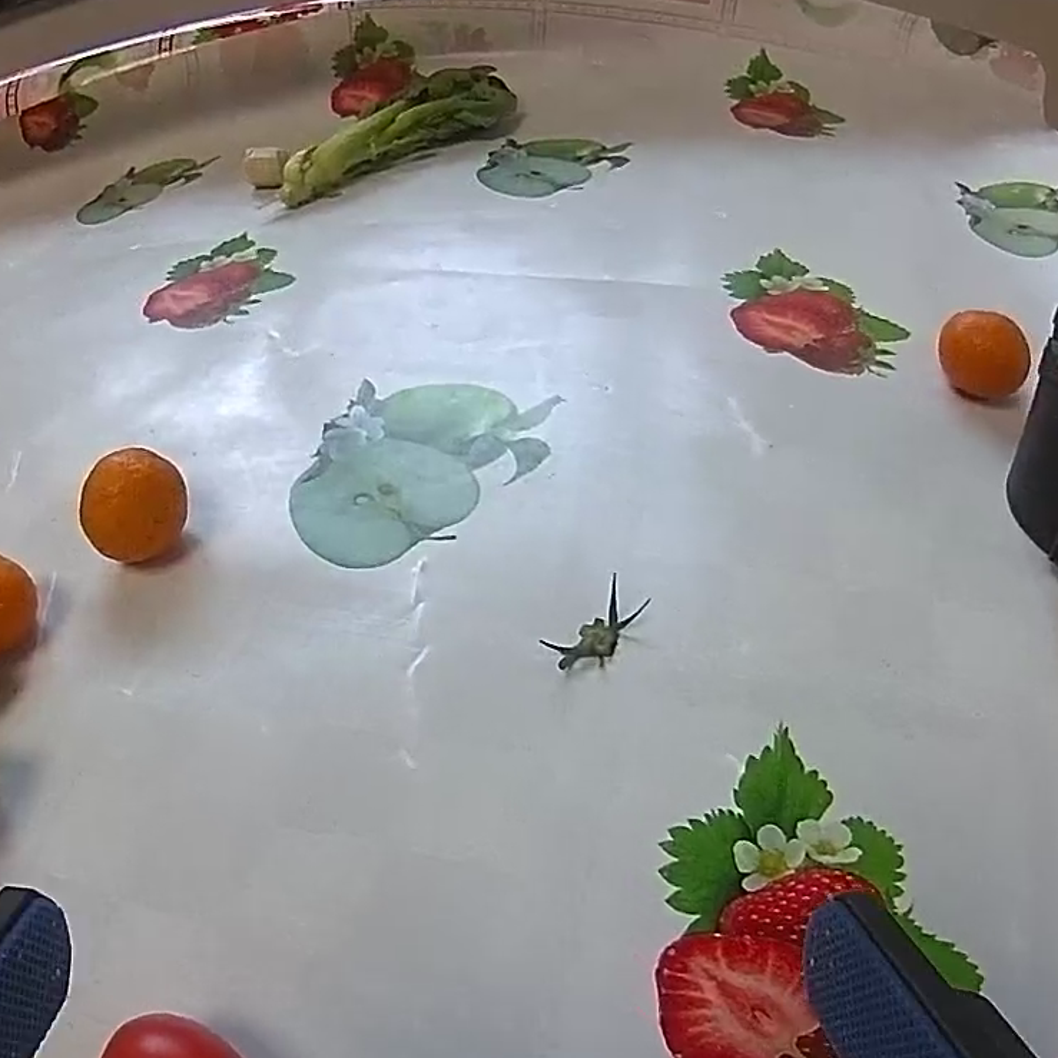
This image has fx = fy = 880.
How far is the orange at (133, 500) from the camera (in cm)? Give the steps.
Actual size: about 3.6 cm
Endpoints: (133, 447), (133, 563)
Size in the image = 563 - 447 = 116 px
Distance from the camera = focal length * actual size / size in the image = 880 * 3.6 / 116 = 27.3 cm
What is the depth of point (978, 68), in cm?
41.9
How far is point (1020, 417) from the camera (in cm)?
26.4
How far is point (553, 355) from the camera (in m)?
0.31
